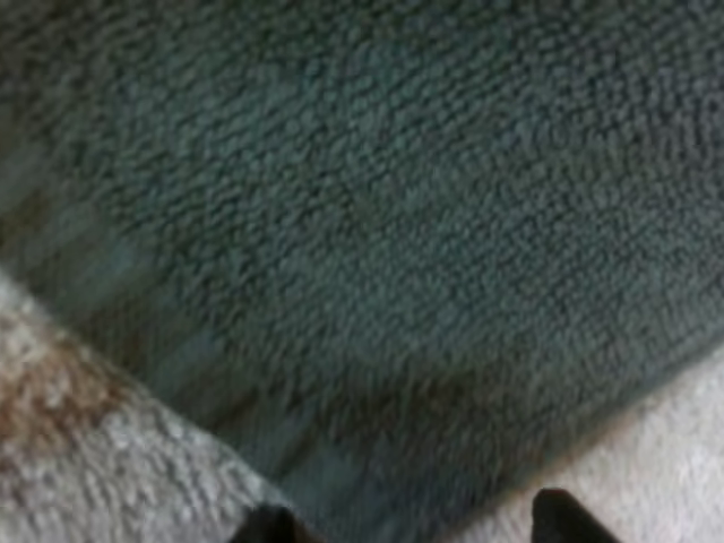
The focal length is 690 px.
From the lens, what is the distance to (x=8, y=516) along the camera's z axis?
0.394ft

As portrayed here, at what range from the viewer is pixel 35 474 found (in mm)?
117

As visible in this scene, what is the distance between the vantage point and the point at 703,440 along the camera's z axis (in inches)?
6.72

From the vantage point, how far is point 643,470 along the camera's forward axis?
166 millimetres

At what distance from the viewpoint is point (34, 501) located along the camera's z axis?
0.12 m

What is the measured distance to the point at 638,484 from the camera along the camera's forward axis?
16.8 cm

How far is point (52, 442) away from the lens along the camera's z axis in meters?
0.11
